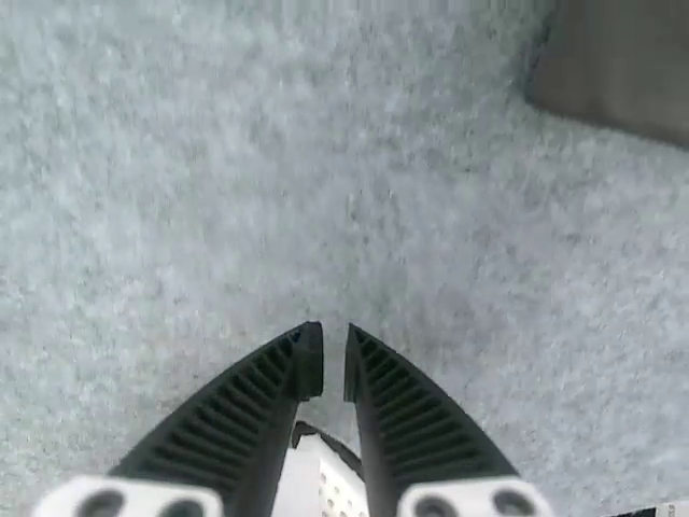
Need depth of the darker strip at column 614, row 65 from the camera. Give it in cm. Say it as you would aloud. nineteen centimetres
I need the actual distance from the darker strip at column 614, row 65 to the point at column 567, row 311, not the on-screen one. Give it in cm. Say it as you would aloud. eleven centimetres
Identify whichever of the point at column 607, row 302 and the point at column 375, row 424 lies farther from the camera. the point at column 607, row 302
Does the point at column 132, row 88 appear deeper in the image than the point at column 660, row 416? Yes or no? no
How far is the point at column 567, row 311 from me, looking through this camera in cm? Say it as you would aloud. twenty-four centimetres
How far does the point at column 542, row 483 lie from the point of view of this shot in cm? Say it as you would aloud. twenty-seven centimetres
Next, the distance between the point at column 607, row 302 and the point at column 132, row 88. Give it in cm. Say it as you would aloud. twenty-four centimetres
